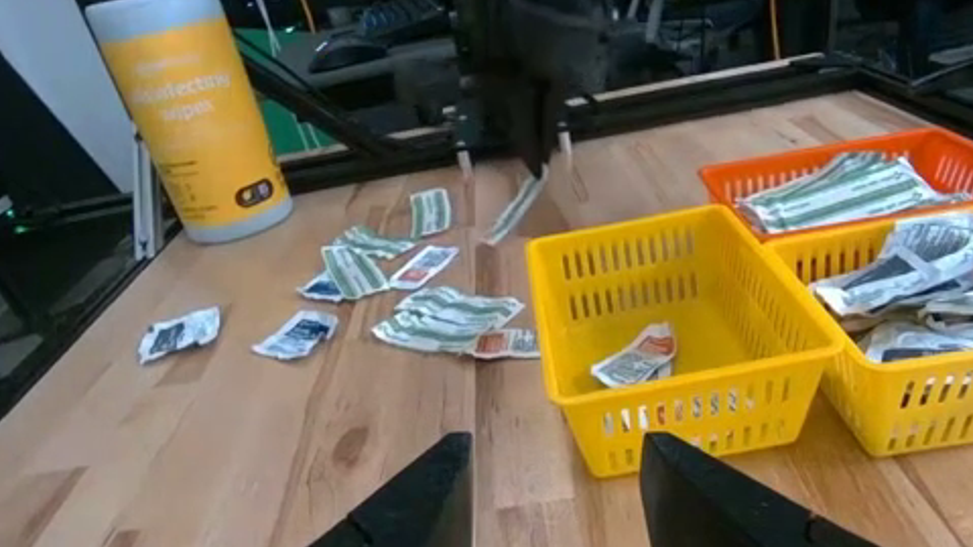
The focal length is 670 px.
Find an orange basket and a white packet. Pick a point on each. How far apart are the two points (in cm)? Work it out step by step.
Orange basket: pixel (953, 161), depth ≈ 39.0 cm
White packet: pixel (187, 332), depth ≈ 47.3 cm
Gap across the image ≈ 50.3 cm
Depth gap = 47.3 - 39.0 = 8.3 cm
Distance = √(gap across the image² + depth gap²) = √(50.3² + 8.3²) = 51.0 cm
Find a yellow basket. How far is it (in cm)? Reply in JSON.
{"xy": [679, 269], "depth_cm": 38.0}
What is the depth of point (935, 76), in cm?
58.5
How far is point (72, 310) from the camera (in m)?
0.568
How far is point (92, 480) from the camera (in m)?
0.357
